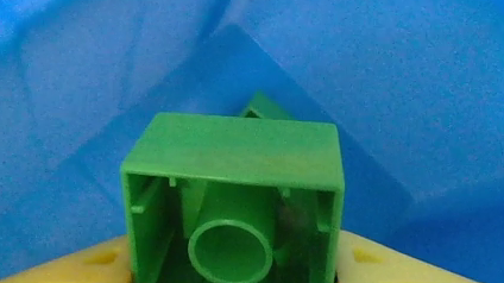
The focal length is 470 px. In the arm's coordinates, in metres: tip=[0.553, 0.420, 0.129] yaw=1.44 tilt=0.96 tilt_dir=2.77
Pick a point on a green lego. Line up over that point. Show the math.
Green lego: pixel (233, 237)
Going straight down, the gripper lands at: (232, 259)
Offset right in the image ≈ -0.006 m
Offset up in the image ≈ 0.002 m
Image right, in the arm's axes = (cos(yaw), sin(yaw)) = (cos(1.44), sin(1.44)) = (0.130, 0.991)
Image up, in the arm's axes = (-sin(yaw), cos(yaw)) = (-0.991, 0.130)
Move = offset right * image right + offset up * image up = -0.006 * (0.130, 0.991) + 0.002 * (-0.991, 0.130) = (-0.003, -0.006) m
Target = tip + move = (0.553, 0.420) + (-0.003, -0.006) = (0.550, 0.414) m
Length of the move = sqrt((-0.003)^2 + (-0.006)^2) = 0.007 m
Lined up before moving (within 0.02 m)? 0.007 < 0.02, so yes
